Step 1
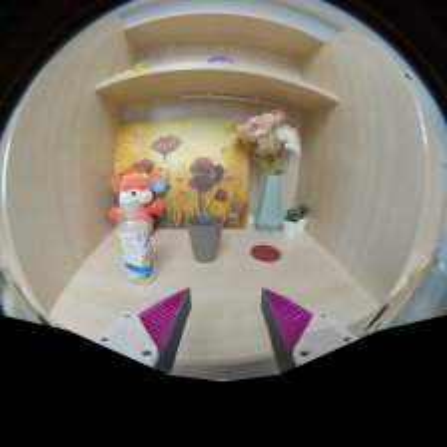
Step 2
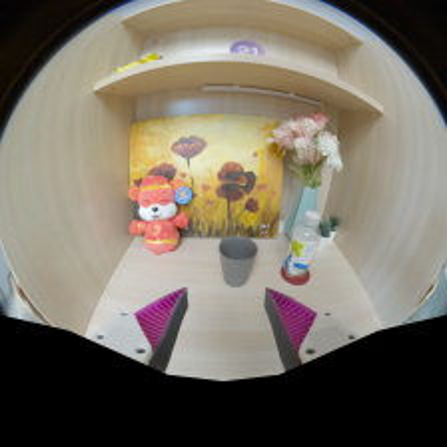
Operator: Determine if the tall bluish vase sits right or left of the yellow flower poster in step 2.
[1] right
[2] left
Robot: [1] right
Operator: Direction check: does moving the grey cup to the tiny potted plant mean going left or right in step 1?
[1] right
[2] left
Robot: [1] right
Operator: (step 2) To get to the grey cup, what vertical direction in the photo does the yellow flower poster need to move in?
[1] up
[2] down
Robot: [2] down
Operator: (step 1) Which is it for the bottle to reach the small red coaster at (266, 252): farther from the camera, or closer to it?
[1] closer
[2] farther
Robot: [2] farther
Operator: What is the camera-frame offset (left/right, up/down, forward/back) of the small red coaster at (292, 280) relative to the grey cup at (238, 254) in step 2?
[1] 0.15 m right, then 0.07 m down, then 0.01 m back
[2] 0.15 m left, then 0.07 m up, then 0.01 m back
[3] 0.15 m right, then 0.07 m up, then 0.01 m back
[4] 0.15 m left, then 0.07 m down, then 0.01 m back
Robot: [1] 0.15 m right, then 0.07 m down, then 0.01 m back
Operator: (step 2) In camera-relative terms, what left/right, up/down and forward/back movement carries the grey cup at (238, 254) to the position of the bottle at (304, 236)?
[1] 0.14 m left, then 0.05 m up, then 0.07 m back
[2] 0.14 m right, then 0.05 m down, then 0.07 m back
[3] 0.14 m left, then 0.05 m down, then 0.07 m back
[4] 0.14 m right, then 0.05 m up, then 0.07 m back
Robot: [4] 0.14 m right, then 0.05 m up, then 0.07 m back
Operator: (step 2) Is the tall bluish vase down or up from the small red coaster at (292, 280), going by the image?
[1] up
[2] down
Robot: [1] up
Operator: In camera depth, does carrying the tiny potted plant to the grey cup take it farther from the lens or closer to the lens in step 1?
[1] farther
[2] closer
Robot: [2] closer
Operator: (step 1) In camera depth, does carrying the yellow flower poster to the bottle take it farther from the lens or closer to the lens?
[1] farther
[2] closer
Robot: [2] closer
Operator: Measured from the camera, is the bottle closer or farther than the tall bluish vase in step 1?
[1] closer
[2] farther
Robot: [1] closer
